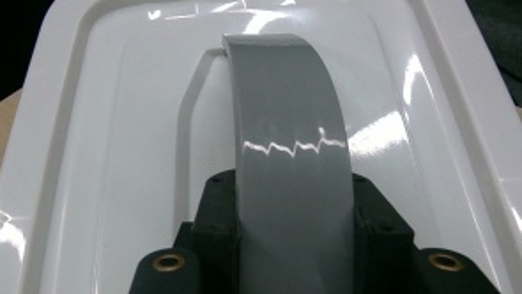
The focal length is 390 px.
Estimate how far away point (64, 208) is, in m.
0.13
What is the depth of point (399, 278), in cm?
7.5
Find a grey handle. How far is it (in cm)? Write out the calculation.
Position in the image: (289, 220)
Endpoints: (240, 213), (353, 209)
Size in the image = √((353 - 240)² + (213 - 209)²) = 113 px
Actual size ≈ 2.3 cm
Depth = focal length × actual size / size in the image = 390 × 2.3 / 113 = 7.9 cm
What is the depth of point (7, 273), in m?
0.10
